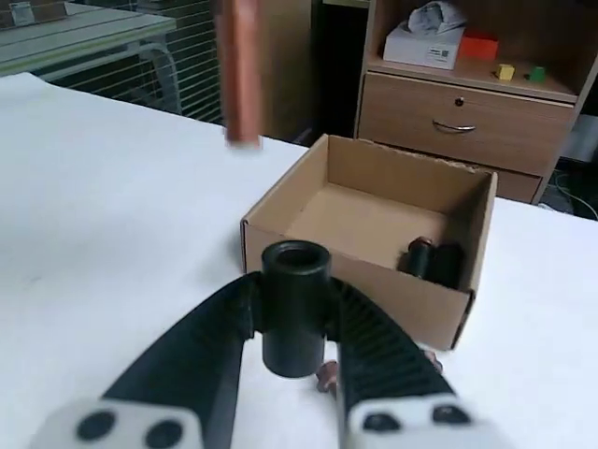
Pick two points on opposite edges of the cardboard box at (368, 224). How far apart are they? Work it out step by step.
Actual size ≈ 15.1 cm
Edge pixels: (273, 188), (480, 266)
Size in the image = √((480 - 273)² + (266 - 188)²) = 221 px
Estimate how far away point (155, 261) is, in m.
0.314
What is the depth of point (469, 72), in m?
1.074
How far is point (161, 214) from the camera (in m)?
0.361
